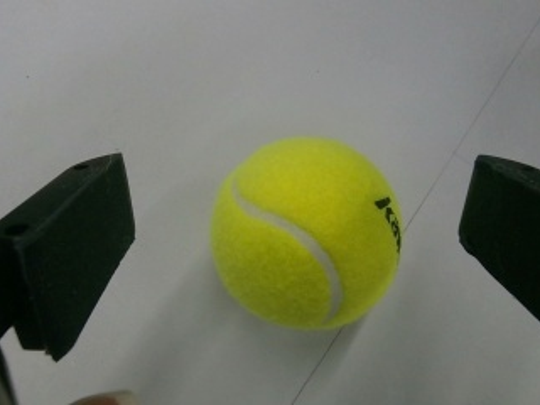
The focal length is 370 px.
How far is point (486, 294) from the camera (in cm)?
16.4
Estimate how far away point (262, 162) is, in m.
0.11
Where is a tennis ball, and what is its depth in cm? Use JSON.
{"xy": [306, 235], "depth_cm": 9.8}
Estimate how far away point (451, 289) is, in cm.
16.3
